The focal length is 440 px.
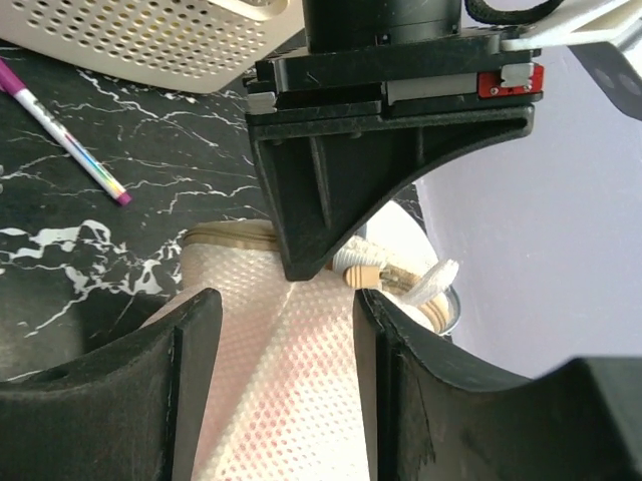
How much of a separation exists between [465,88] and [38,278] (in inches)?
10.82

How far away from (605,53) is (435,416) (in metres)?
0.141

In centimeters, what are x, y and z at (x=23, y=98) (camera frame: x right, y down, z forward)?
(-20.2, -9.6, 28.8)

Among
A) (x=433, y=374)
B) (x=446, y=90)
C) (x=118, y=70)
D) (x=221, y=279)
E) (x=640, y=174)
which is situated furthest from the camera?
(x=640, y=174)

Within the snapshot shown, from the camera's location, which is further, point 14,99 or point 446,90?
point 14,99

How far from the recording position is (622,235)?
21.45 inches

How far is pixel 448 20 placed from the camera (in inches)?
5.71

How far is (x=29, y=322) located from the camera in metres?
0.263

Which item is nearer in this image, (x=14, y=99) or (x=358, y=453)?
(x=358, y=453)

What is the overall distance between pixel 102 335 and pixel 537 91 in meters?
0.290

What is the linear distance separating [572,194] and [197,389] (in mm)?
605

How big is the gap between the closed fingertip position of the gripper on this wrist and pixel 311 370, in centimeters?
5.8

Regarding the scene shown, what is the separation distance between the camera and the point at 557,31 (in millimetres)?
132

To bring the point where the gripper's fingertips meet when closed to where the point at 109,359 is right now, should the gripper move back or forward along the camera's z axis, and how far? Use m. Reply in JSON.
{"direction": "back", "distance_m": 0.061}

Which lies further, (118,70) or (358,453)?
(118,70)

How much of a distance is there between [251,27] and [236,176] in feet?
0.471

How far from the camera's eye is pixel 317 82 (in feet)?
0.458

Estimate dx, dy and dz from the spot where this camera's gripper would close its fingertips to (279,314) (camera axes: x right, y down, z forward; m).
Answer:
(-0.007, 0.016, 0.055)

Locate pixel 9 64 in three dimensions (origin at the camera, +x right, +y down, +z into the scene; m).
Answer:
(-0.216, -0.122, 0.294)

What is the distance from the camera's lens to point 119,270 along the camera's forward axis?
314 mm

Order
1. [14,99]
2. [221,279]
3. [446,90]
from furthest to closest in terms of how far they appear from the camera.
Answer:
[14,99], [221,279], [446,90]

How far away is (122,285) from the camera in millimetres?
313

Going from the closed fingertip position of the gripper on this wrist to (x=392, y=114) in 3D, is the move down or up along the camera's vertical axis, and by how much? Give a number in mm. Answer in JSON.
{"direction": "up", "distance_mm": 61}

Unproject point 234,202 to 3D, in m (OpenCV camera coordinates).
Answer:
(-0.083, -0.035, 0.411)

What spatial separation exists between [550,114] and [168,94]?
49.9 centimetres

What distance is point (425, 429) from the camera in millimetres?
65

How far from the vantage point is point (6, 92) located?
0.943 ft
